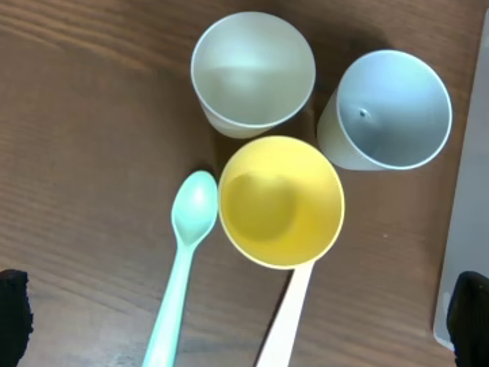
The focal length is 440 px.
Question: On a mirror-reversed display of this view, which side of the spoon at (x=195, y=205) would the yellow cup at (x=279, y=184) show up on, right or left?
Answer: Left.

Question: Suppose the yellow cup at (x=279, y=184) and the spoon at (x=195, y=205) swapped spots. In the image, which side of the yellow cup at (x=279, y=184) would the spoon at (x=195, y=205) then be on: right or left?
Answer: Right.

